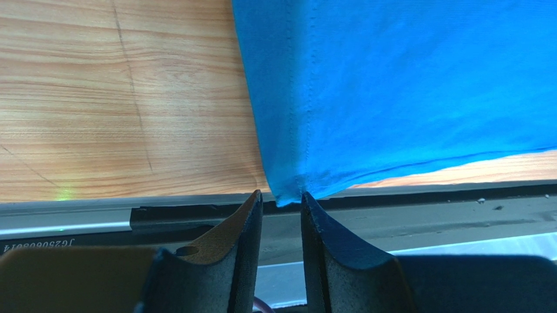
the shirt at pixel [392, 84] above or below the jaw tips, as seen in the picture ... above
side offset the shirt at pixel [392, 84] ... 0.040 meters right
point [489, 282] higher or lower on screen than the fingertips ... lower
